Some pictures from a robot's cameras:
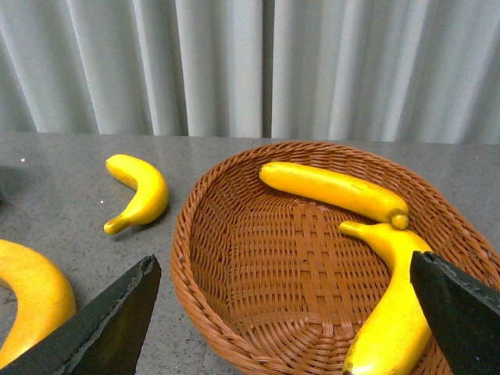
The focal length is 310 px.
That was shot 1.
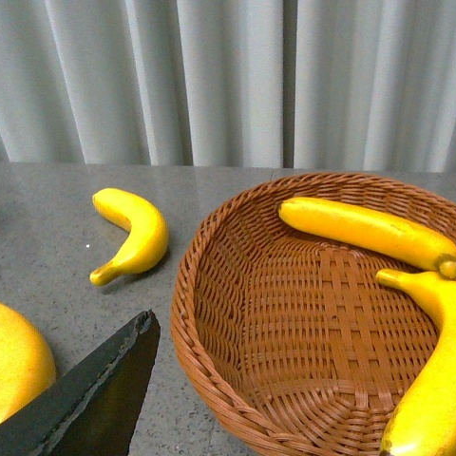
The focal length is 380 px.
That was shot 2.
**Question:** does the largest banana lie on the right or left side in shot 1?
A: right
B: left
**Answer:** A

